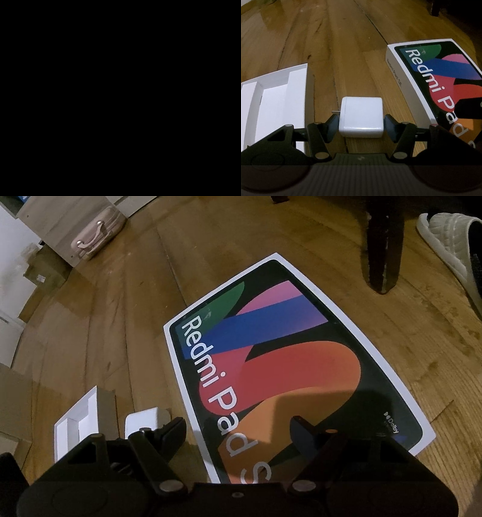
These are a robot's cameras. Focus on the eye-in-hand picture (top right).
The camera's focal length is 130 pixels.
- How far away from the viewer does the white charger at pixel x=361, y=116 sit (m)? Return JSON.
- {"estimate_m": 0.151}
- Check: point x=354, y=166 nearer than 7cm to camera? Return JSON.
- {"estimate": true}
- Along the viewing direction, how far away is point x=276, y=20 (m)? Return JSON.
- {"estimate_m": 0.445}
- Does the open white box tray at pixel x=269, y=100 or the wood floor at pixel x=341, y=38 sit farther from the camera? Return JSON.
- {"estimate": "wood floor"}
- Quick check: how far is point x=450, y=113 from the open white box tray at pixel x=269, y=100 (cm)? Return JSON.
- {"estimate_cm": 29.3}
